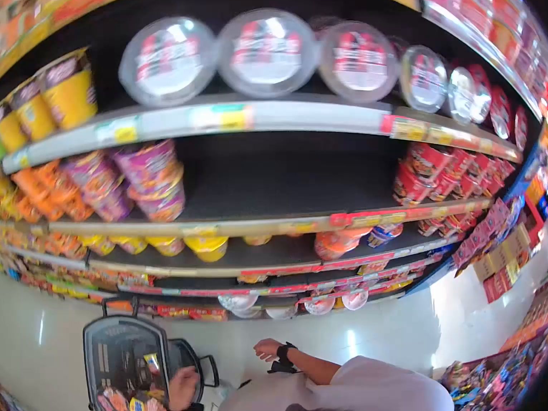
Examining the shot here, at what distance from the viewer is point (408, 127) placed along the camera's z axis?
32.9 cm

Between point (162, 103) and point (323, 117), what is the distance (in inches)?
9.63

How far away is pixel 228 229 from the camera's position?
48.6 cm

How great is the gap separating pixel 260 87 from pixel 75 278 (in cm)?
127.7

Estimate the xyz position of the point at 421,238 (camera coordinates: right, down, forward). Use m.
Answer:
(0.676, 0.151, 0.825)

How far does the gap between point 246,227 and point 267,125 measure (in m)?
0.25

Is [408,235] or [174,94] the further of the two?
[408,235]

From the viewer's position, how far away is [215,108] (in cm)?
28.1

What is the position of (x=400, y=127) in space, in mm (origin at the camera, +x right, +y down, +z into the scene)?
(226, -133, 324)

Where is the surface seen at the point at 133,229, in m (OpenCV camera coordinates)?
(-0.343, 0.061, 0.458)

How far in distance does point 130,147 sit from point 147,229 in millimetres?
232

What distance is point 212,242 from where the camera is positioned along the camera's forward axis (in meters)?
0.66

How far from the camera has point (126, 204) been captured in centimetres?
45.4

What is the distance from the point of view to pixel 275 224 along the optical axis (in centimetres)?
49.6

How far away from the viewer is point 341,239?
0.63m

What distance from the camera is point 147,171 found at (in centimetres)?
34.1

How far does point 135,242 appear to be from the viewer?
2.048 feet

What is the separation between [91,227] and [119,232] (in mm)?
99

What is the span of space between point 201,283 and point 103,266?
1.520 feet
